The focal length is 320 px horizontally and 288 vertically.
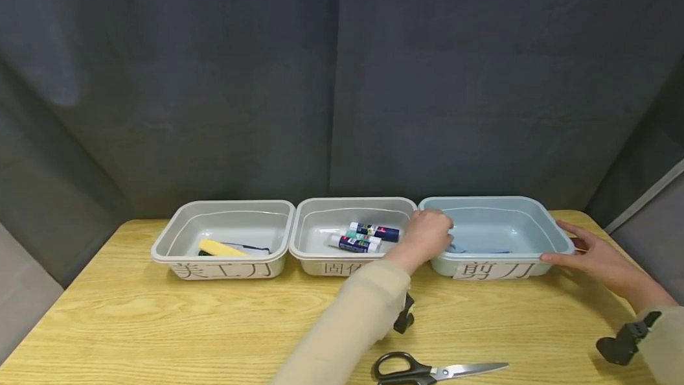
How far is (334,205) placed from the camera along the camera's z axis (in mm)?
625

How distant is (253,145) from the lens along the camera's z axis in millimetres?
541

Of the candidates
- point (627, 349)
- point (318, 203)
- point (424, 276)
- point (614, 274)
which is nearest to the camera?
point (627, 349)

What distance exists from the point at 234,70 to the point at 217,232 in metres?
0.352

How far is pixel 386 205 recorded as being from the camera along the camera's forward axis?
0.601 m

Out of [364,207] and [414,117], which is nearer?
[414,117]

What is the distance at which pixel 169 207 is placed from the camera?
66.8cm

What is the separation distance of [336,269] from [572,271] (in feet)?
1.297

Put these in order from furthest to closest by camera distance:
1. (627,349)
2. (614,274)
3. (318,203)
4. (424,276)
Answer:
(318,203) > (424,276) > (614,274) > (627,349)

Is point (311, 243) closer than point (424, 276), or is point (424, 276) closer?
point (424, 276)

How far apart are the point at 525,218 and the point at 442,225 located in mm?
255

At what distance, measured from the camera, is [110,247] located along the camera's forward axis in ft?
2.093

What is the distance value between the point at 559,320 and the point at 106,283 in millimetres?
743

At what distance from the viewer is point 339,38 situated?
1.325 ft

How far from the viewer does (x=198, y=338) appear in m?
0.470

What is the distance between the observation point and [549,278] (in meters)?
0.526

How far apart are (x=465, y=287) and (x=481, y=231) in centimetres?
14.0

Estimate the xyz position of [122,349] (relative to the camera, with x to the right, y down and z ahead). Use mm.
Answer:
(-318, 254, 462)

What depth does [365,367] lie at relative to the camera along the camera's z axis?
16.72 inches

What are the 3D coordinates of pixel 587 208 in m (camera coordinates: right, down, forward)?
(0.507, 0.036, 0.652)

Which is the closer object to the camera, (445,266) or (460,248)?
(445,266)

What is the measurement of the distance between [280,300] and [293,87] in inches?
14.61

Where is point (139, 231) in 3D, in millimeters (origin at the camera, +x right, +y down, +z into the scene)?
(-429, 92, 675)
